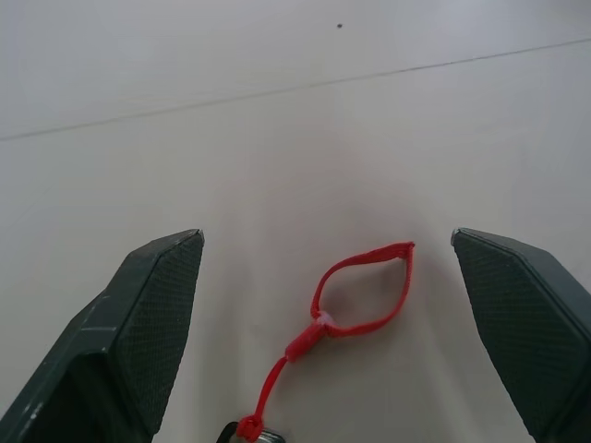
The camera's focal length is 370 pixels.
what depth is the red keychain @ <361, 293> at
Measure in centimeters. around 12 cm
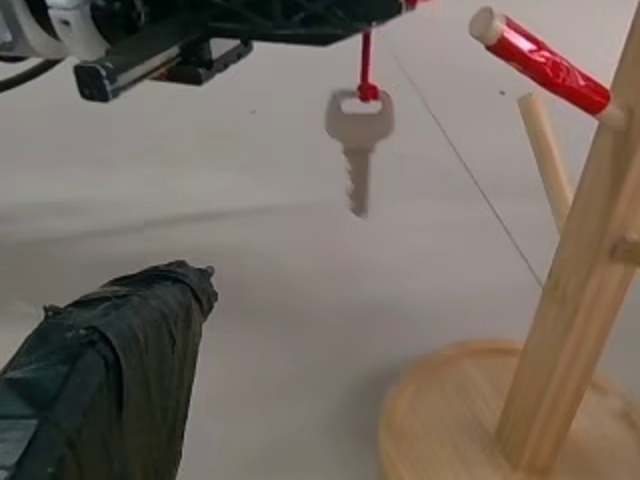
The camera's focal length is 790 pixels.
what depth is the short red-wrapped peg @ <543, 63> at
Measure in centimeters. around 20 cm
